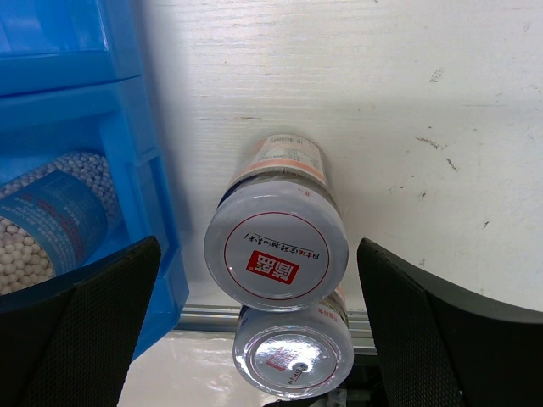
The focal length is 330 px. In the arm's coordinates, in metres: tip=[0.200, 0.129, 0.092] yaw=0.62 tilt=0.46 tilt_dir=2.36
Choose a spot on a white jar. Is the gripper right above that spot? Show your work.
White jar: at (276, 249)
Going straight down, the gripper lands at: (257, 245)
Offset right in the picture ≈ 0.009 m
Offset up in the picture ≈ 0.006 m
Picture right, in the arm's axes = (cos(yaw), sin(yaw)) = (cos(0.62), sin(0.62)) = (0.814, 0.581)
Picture up, in the arm's axes = (-sin(yaw), cos(yaw)) = (-0.581, 0.814)
Move = offset right · picture right + offset up · picture up = 0.009 · (0.814, 0.581) + 0.006 · (-0.581, 0.814) = (0.004, 0.010) m
Target = tip + move = (0.200, 0.129) + (0.004, 0.010) = (0.204, 0.139) m
Distance to move = √(0.004² + 0.010²) = 0.011 m
Lined up (within 0.02 m)? 0.011 < 0.02, so yes
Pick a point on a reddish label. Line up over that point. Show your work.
Reddish label: at (265, 264)
Going straight down, the gripper lands at: (257, 245)
Offset right in the picture ≈ 0.004 m
Offset up in the picture ≈ -0.003 m
Picture right, in the arm's axes = (cos(yaw), sin(yaw)) = (cos(0.62), sin(0.62)) = (0.814, 0.581)
Picture up, in the arm's axes = (-sin(yaw), cos(yaw)) = (-0.581, 0.814)
Move = offset right · picture right + offset up · picture up = 0.004 · (0.814, 0.581) + (-0.003) · (-0.581, 0.814) = (0.005, 0.000) m
Target = tip + move = (0.200, 0.129) + (0.005, 0.000) = (0.205, 0.129) m
Distance to move = √(0.005² + 0.000²) = 0.005 m
Lined up before the move (within 0.02 m)? 0.005 < 0.02, so yes
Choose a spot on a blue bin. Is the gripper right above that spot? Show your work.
Blue bin: at (100, 118)
Going straight down, the gripper lands at: (257, 245)
Offset right in the picture ≈ -0.077 m
Offset up in the picture ≈ 0.052 m
Picture right, in the arm's axes = (cos(yaw), sin(yaw)) = (cos(0.62), sin(0.62)) = (0.814, 0.581)
Picture up, in the arm's axes = (-sin(yaw), cos(yaw)) = (-0.581, 0.814)
Move = offset right · picture right + offset up · picture up = -0.077 · (0.814, 0.581) + 0.052 · (-0.581, 0.814) = (-0.093, -0.002) m
Target = tip + move = (0.200, 0.129) + (-0.093, -0.002) = (0.107, 0.127) m
Distance to move = √((-0.093)² + (-0.002)²) = 0.093 m
Lined up (within 0.02 m)? 0.093 ≥ 0.02, so no
